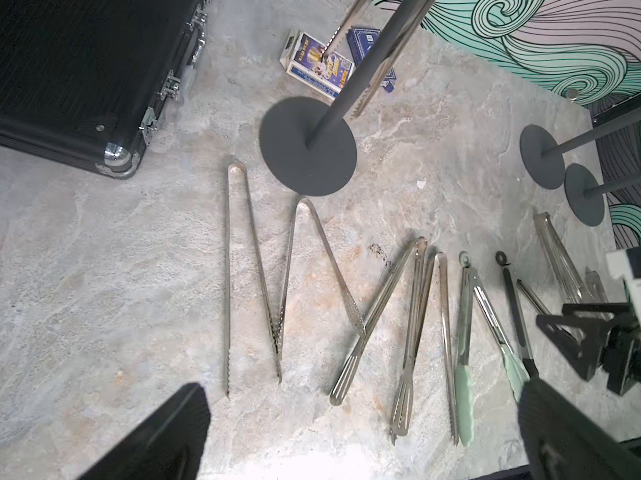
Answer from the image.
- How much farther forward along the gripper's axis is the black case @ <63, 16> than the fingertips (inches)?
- 11.6 in
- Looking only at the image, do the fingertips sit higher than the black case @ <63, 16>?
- no
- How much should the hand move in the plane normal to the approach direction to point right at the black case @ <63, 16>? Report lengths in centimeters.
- left by 29.2 cm, then up by 10.8 cm
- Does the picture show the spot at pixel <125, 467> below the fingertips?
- yes
